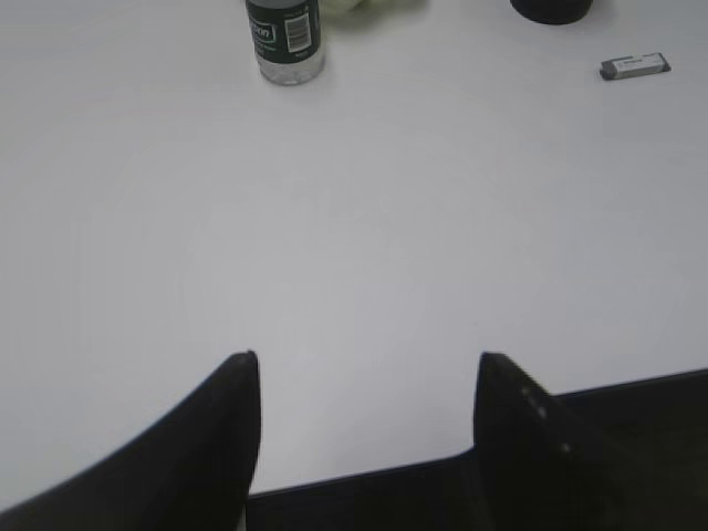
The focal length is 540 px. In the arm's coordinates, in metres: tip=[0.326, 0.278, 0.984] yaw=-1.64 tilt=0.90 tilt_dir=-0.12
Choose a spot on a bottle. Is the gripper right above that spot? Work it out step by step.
Bottle: at (283, 24)
Where the gripper would land: (334, 501)
Offset right in the picture ~ -0.052 m
Offset up in the picture ~ 0.324 m
Picture right, in the arm's axes = (cos(yaw), sin(yaw)) = (cos(-1.64), sin(-1.64)) = (-0.069, -0.998)
Picture up, in the arm's axes = (-sin(yaw), cos(yaw)) = (0.998, -0.069)
Move = offset right * picture right + offset up * picture up = -0.052 * (-0.069, -0.998) + 0.324 * (0.998, -0.069) = (0.327, 0.030) m
New position = tip + move = (0.326, 0.278) + (0.327, 0.030) = (0.653, 0.308) m
Distance to move = sqrt(0.327**2 + 0.030**2) = 0.328 m
Lined up (within 0.02 m)? 0.328 >= 0.02, so no
